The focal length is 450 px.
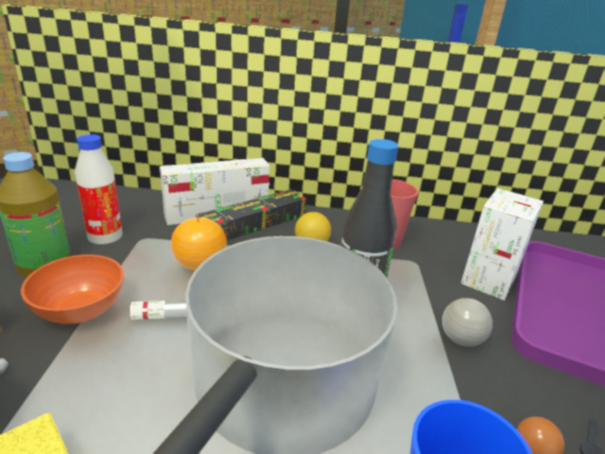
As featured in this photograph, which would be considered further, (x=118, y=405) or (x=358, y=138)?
(x=358, y=138)

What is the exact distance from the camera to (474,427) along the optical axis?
34.0 cm

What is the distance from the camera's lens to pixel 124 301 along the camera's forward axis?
57.6cm

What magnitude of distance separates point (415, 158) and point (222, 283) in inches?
21.34

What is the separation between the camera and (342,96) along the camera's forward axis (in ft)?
2.794

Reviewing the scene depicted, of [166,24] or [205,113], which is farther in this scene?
[205,113]

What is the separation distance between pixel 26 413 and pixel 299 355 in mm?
272

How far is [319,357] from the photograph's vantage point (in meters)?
0.510

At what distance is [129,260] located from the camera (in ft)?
2.146

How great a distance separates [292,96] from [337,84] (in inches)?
3.43

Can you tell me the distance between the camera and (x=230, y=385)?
1.062 feet

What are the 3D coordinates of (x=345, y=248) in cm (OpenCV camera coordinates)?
(4.8, 2.4, 50.6)

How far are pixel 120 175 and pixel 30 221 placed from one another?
0.425 meters

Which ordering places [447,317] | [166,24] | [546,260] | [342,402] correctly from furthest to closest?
[166,24] → [546,260] → [447,317] → [342,402]

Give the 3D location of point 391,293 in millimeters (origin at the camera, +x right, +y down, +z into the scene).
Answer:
(87, 65, 439)

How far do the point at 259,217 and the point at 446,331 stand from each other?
346 millimetres

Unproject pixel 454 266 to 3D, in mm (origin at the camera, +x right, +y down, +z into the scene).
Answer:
(236, 61, 702)

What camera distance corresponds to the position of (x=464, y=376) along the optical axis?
0.505 meters

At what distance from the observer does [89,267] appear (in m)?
0.587

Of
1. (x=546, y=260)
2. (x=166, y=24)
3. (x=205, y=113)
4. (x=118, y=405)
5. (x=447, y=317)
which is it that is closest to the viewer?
(x=118, y=405)

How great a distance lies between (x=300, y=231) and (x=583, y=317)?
40.8 centimetres

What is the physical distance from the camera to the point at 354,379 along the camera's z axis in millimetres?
378

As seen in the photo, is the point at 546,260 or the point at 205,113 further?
the point at 205,113
